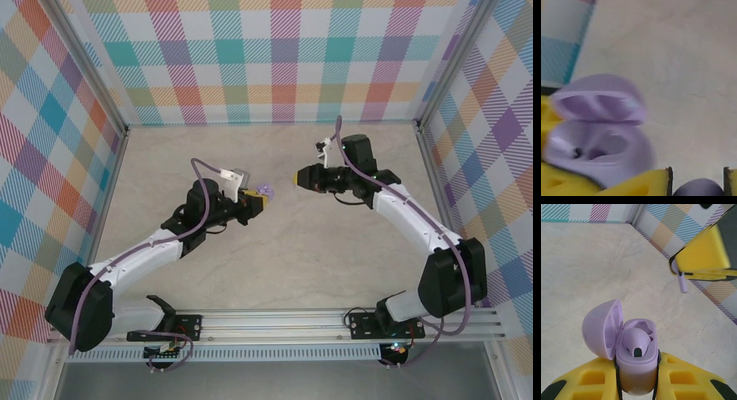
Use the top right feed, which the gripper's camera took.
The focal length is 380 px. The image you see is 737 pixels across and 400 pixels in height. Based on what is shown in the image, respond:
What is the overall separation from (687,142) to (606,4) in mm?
332

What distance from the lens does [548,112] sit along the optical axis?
196 mm

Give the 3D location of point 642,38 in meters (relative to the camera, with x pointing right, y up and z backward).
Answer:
(0.005, 0.087, -0.556)

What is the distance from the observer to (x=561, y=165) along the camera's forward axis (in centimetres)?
17.2

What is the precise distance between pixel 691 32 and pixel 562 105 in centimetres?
31.0

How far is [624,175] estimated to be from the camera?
0.526 feet

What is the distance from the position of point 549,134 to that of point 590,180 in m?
0.026

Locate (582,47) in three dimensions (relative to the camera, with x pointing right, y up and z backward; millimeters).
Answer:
(-105, 95, -729)

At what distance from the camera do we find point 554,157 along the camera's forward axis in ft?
0.564

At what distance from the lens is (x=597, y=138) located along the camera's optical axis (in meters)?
0.169

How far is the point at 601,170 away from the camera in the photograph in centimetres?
16.1

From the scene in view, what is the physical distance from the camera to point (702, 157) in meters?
0.419

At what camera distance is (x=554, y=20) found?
2.458ft

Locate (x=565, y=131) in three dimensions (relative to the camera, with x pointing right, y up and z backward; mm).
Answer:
(-30, -14, -170)

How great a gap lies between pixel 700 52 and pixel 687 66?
0.087 ft

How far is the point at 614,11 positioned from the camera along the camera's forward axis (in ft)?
2.103
